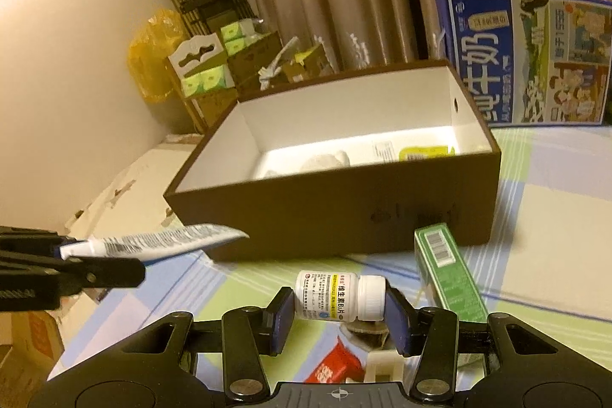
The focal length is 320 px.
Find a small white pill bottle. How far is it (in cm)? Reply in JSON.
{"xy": [324, 296], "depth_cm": 13.9}
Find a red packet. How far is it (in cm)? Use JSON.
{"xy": [338, 365], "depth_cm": 23.5}
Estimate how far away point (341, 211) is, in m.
0.298
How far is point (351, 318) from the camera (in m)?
0.141
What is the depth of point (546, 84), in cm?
37.5
